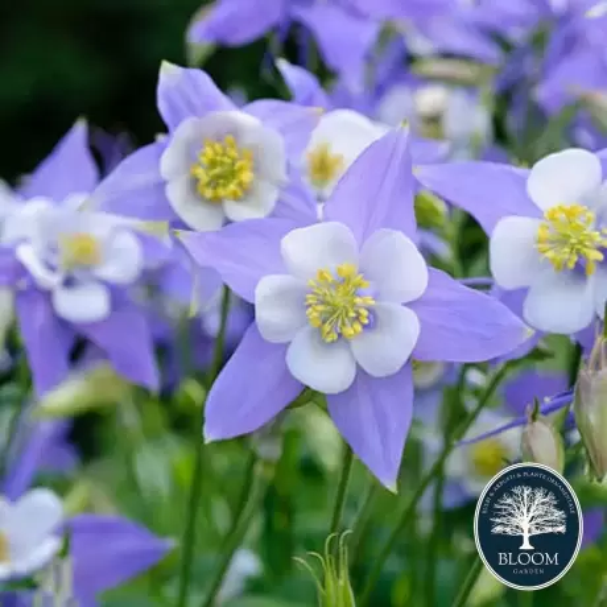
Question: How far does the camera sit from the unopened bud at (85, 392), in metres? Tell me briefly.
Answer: From where the picture was taken, the unopened bud at (85, 392) is about 0.494 metres away.

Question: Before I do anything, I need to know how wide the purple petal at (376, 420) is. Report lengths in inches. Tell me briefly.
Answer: To grasp the purple petal at (376, 420), the gripper must open about 0.5 inches.

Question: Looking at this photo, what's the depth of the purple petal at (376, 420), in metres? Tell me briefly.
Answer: From where the picture was taken, the purple petal at (376, 420) is about 0.349 metres away.

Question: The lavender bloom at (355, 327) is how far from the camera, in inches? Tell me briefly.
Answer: The lavender bloom at (355, 327) lies at roughly 14.1 inches from the camera.

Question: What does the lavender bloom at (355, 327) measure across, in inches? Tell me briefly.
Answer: The width across the lavender bloom at (355, 327) works out to 2.5 inches.

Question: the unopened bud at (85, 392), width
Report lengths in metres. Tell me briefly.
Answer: The true width of the unopened bud at (85, 392) is 0.010 metres.

